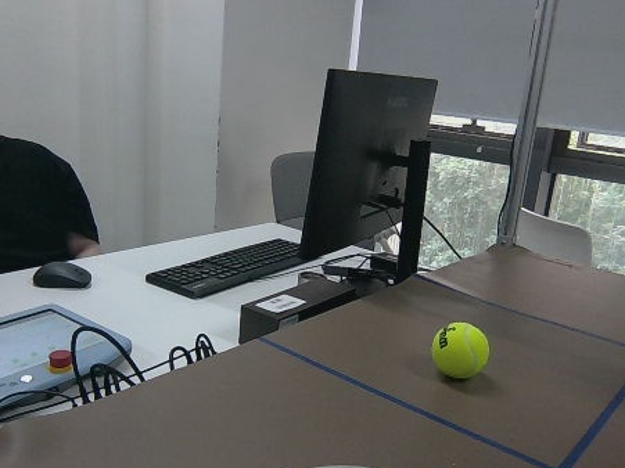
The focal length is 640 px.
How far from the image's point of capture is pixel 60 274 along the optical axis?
1.24 metres

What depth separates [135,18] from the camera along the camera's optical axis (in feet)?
8.45

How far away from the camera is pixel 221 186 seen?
8.202 ft

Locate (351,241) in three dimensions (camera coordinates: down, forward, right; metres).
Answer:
(0.015, 1.223, 0.074)

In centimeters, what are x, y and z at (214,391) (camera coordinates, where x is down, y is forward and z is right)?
(17.2, 69.6, -10.8)

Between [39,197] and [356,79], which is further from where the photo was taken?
[39,197]

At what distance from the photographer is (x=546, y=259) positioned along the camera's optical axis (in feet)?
4.44

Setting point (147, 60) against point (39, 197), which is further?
point (147, 60)

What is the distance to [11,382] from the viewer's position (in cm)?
81.8

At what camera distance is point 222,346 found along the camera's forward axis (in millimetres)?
1049

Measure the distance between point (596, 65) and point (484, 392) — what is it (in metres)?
2.09

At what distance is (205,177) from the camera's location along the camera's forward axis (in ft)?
8.23

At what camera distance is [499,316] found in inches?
39.48

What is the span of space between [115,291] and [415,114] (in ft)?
2.33

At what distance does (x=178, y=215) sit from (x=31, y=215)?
3.681 ft

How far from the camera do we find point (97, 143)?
2726mm

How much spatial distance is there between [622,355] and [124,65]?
7.443ft

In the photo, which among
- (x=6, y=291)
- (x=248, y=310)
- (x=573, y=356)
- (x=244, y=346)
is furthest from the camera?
(x=6, y=291)

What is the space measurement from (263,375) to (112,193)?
7.205 ft

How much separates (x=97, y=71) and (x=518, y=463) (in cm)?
247.2

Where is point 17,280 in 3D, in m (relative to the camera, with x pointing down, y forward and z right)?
(0.091, 1.251, -0.576)

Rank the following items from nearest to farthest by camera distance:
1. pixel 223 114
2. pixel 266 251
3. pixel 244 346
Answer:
pixel 244 346
pixel 266 251
pixel 223 114
